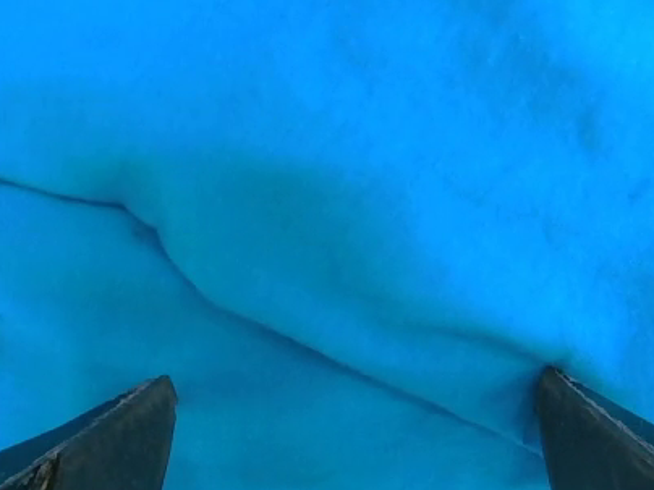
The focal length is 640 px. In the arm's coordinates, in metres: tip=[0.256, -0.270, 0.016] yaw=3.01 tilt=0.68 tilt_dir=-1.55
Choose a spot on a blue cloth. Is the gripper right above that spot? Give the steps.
Blue cloth: pixel (342, 177)
Where the gripper would land: (356, 383)
Offset right in the image ~ -0.003 m
Offset up in the image ~ 0.050 m
Image right, in the arm's axes = (cos(yaw), sin(yaw)) = (cos(3.01), sin(3.01)) = (-0.991, 0.131)
Image up, in the arm's axes = (-sin(yaw), cos(yaw)) = (-0.131, -0.991)
Move = offset right * image right + offset up * image up = -0.003 * (-0.991, 0.131) + 0.050 * (-0.131, -0.991) = (-0.004, -0.050) m
Target = tip + move = (0.256, -0.270) + (-0.004, -0.050) = (0.252, -0.320) m
Length of the move = sqrt((-0.004)**2 + (-0.050)**2) = 0.050 m
Lined up (within 0.02 m)? 0.050 >= 0.02, so no
